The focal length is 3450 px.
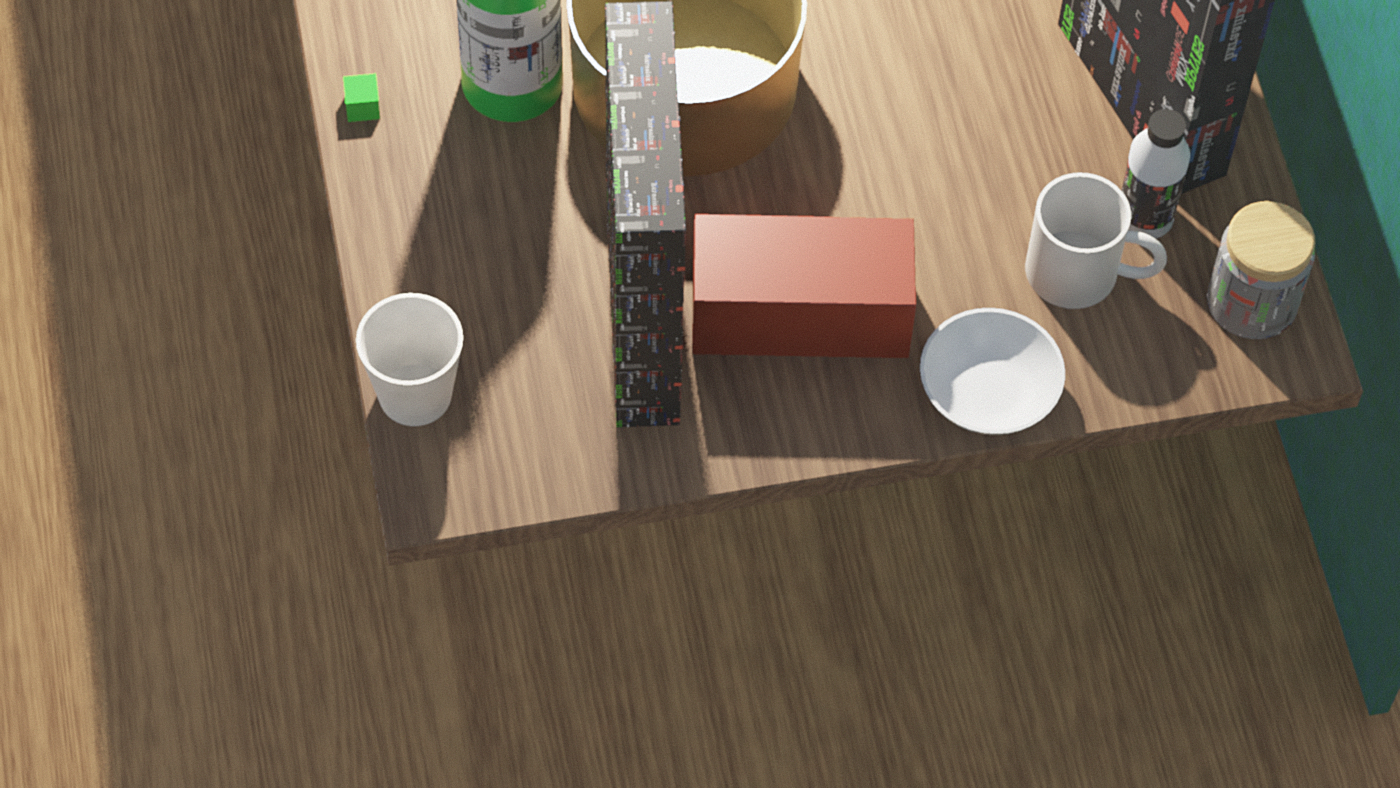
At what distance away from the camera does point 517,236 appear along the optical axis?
9.523 ft

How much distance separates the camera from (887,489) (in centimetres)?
356.3

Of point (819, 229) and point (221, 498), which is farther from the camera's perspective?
point (221, 498)

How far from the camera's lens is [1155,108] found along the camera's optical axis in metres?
2.891

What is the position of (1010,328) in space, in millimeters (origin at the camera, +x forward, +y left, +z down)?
(2843, -256, -54)

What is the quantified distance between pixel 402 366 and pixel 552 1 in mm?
325

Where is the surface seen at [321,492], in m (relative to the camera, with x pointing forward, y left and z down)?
(3.548, 0.389, 0.101)

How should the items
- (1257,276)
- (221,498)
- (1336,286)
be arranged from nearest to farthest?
(1257,276) < (1336,286) < (221,498)

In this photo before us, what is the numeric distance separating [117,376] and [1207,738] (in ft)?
3.888

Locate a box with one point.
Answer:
[803,286]

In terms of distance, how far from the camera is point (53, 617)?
347.1cm

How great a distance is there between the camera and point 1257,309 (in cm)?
282.0

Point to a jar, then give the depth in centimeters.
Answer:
(1261, 270), 277.8 centimeters

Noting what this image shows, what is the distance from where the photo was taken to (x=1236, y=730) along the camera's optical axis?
3.436m

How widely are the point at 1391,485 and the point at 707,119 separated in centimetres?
82.1

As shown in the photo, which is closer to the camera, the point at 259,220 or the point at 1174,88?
the point at 1174,88

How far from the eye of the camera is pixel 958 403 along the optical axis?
9.272ft

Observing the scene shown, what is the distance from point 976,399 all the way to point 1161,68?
31.4cm

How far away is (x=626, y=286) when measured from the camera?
2.622 meters
